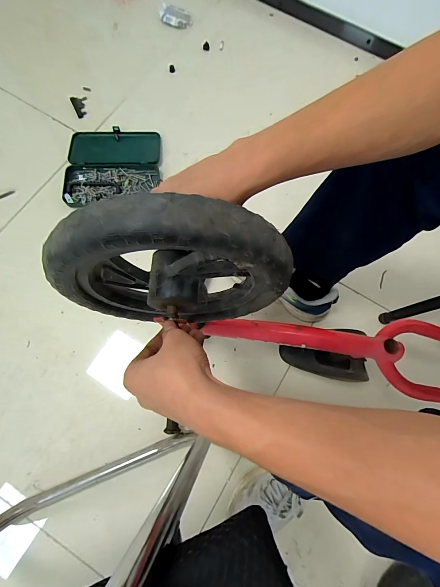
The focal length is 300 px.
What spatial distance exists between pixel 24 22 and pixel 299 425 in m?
1.318

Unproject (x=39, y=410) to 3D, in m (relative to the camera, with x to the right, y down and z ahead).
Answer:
(-0.387, 0.251, 0.652)

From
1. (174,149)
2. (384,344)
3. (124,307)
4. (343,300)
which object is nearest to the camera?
(124,307)

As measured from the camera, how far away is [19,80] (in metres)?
0.874

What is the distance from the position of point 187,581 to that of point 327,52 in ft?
4.246

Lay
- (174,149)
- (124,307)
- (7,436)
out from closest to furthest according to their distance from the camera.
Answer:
1. (124,307)
2. (7,436)
3. (174,149)

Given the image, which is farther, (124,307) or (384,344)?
(384,344)

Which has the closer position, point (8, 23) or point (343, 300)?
point (343, 300)

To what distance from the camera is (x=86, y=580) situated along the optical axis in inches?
22.53

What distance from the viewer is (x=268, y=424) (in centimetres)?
19.8

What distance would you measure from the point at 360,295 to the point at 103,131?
83.3 cm

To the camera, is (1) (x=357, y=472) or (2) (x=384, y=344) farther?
(2) (x=384, y=344)

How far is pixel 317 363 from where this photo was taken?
2.047 ft

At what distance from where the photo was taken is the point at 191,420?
0.220 meters

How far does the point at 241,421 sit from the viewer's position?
7.99 inches

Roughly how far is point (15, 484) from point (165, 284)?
24.12 inches

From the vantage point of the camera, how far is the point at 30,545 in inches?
22.84

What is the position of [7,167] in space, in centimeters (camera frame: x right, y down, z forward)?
(-59.4, -35.0, 84.9)

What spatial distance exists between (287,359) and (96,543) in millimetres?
525

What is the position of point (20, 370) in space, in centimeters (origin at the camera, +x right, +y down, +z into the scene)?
(-45.0, 17.3, 68.6)

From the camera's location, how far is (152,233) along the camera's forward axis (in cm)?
23.4

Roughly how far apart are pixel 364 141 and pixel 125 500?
0.738 m

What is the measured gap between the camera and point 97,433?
0.652 m
